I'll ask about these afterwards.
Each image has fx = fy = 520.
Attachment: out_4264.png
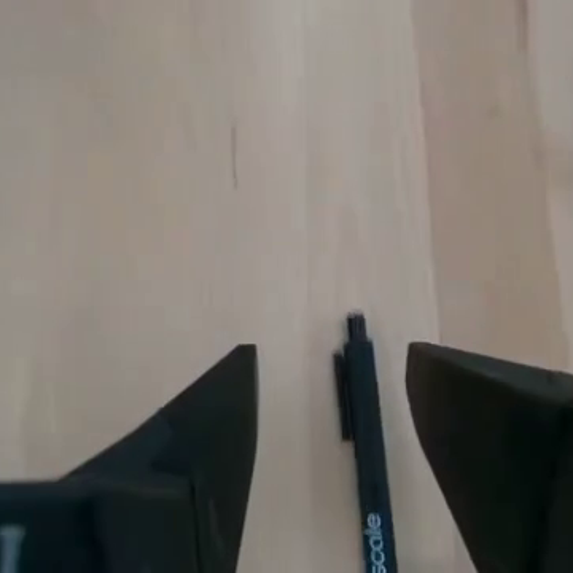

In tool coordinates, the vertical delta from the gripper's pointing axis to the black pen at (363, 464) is 6.3 cm down.
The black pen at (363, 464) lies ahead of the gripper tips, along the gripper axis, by 4.8 cm.
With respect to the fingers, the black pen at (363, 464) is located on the right.
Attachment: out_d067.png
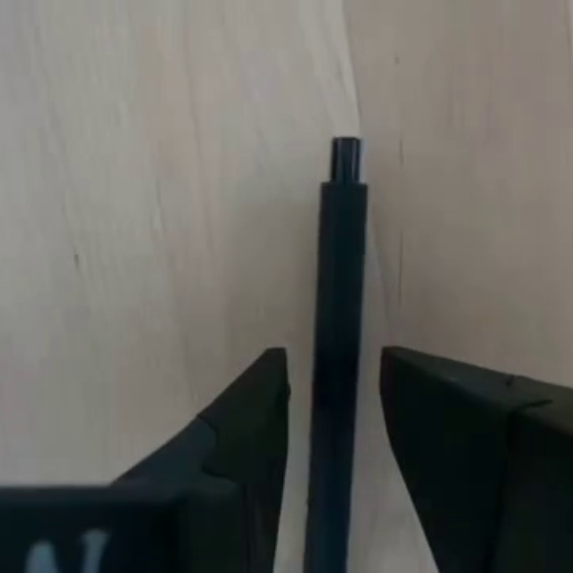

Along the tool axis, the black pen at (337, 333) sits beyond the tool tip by 1.2 cm.
